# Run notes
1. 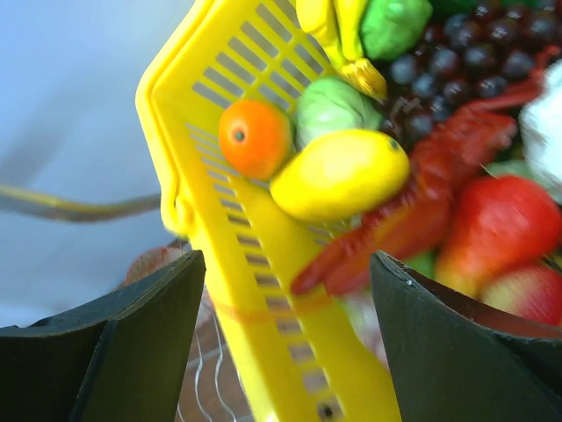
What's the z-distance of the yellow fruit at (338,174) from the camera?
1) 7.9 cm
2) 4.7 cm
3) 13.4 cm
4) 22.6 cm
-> 4) 22.6 cm
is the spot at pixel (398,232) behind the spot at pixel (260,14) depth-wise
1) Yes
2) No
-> 2) No
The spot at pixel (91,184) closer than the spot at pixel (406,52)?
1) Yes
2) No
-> 2) No
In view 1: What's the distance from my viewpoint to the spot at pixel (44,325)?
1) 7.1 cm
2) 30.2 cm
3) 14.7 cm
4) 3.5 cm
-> 1) 7.1 cm
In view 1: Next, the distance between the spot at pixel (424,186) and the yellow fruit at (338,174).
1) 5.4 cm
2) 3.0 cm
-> 1) 5.4 cm
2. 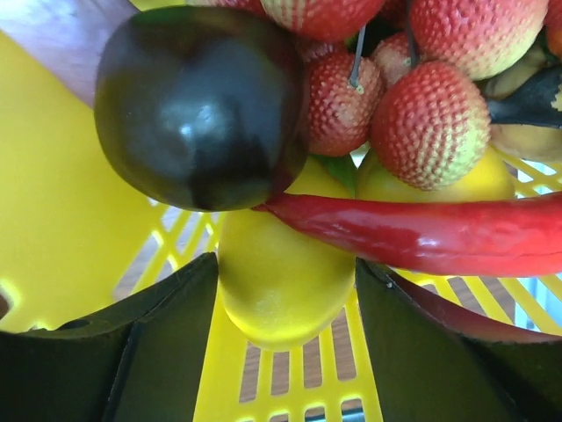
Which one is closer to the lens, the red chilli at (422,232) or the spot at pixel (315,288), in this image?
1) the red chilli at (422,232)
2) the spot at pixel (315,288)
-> 1) the red chilli at (422,232)
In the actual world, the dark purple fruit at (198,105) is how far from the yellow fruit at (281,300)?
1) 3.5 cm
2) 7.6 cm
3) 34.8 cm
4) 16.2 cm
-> 2) 7.6 cm
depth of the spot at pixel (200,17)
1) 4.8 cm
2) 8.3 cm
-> 2) 8.3 cm
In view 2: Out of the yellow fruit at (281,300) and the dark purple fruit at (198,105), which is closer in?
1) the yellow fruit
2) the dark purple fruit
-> 2) the dark purple fruit
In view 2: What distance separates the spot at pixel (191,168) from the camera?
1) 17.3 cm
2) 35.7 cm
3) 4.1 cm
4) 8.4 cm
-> 4) 8.4 cm
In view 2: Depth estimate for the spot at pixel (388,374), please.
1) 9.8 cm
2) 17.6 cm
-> 1) 9.8 cm
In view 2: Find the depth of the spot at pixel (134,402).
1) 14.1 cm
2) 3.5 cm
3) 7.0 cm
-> 3) 7.0 cm
